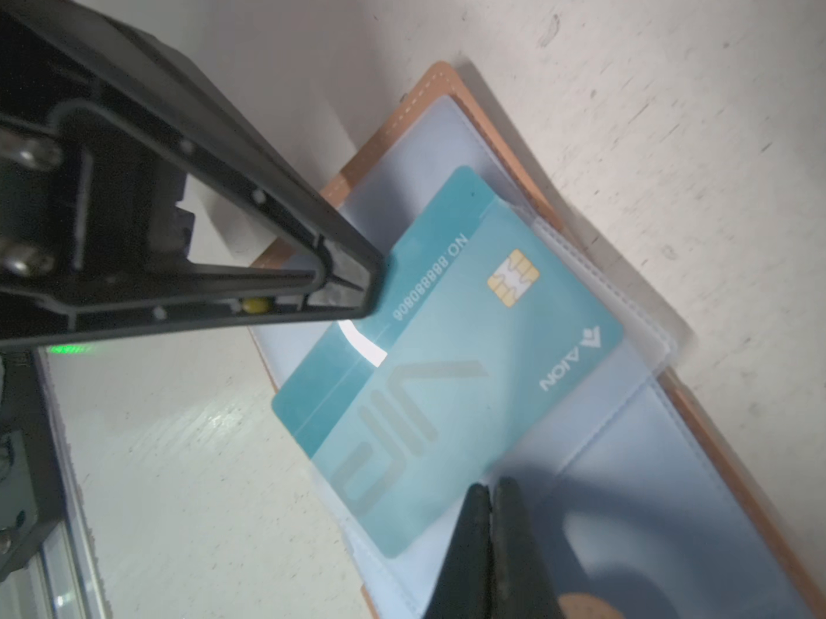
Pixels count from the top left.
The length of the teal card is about 8.0 cm.
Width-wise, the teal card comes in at 4.5 cm.
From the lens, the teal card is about 9.7 cm away.
